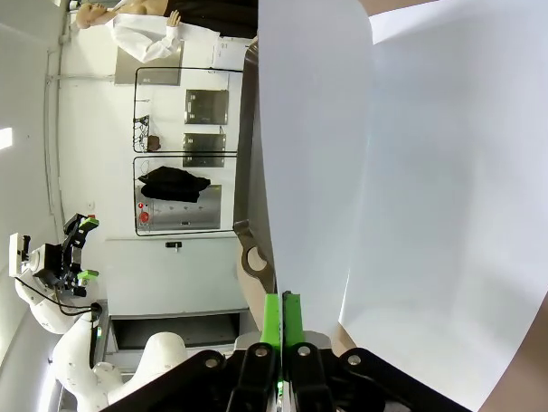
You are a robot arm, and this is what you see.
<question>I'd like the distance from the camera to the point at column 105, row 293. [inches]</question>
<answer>164 in.</answer>
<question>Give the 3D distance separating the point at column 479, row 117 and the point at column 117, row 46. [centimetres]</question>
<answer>395 cm.</answer>
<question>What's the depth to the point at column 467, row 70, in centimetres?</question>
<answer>16 cm.</answer>
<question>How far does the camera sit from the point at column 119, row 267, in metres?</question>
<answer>4.10 m.</answer>
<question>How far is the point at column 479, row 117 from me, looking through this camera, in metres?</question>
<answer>0.16 m.</answer>
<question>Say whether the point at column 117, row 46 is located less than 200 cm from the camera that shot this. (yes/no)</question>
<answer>No.</answer>
